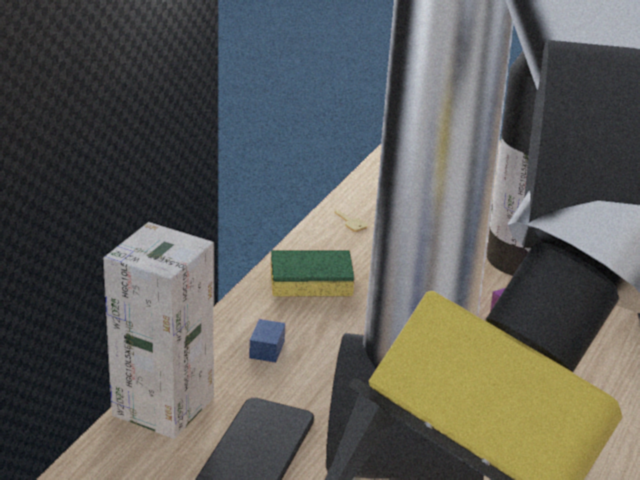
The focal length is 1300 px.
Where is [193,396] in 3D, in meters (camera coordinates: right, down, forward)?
(-0.119, 0.147, 1.225)

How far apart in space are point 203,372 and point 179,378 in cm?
4.7

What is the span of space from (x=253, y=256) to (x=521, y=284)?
2.176 metres

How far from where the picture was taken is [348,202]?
1.610 meters

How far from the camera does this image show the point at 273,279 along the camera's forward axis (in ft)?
4.631

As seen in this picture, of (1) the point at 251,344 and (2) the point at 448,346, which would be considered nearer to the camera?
(2) the point at 448,346

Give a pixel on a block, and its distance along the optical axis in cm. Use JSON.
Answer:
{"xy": [267, 340], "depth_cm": 131.5}

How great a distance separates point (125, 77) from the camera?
5.618ft

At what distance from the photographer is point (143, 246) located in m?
1.164

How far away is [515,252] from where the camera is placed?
4.804ft

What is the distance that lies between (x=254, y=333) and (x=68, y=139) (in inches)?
17.73

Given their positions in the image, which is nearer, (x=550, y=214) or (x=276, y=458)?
(x=550, y=214)

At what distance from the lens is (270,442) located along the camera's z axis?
1203 mm

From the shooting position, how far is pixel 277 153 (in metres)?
3.231

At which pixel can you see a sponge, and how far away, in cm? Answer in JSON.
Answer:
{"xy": [311, 273], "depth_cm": 142.0}

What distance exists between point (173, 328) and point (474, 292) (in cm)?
31.3

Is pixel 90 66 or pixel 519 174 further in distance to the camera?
pixel 90 66

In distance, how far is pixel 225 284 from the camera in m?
2.717

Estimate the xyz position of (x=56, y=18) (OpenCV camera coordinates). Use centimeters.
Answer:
(-31.1, -26.1, 153.9)
